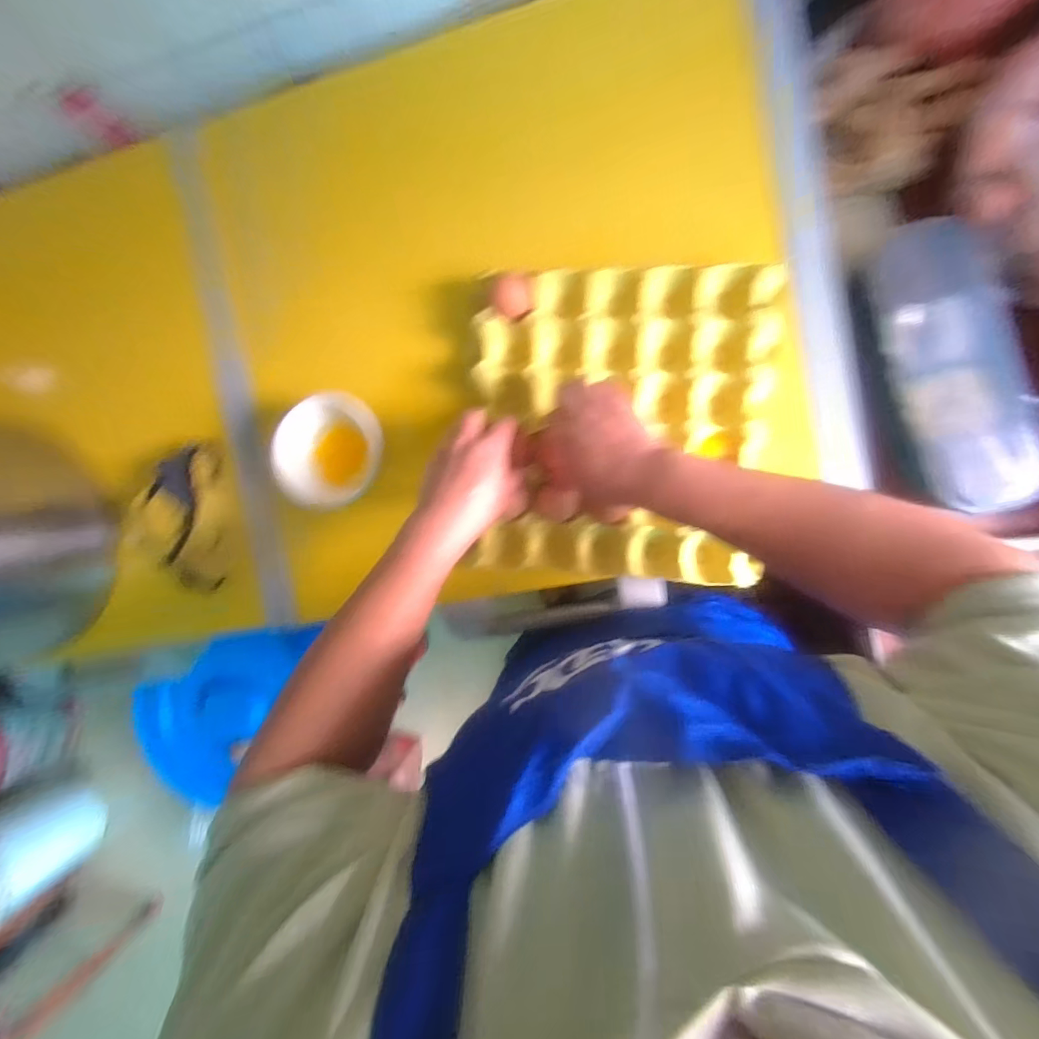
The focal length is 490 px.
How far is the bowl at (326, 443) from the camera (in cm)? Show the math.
Edges: (327, 391), (327, 509)
True size ≈ 12.6 cm
Size in the image = 509 - 391 = 118 px
Depth = focal length * true size / size in the image = 490 * 12.6 / 118 = 52.3 cm
